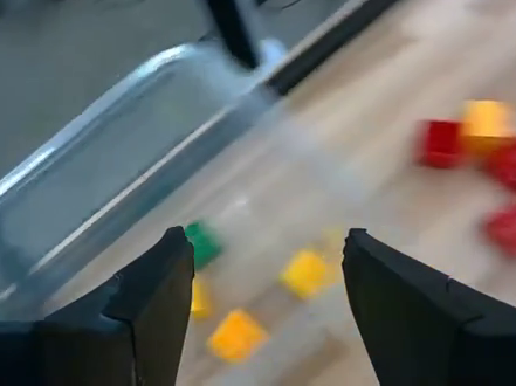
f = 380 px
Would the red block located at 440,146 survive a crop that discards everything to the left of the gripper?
yes

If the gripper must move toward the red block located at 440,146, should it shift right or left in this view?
right

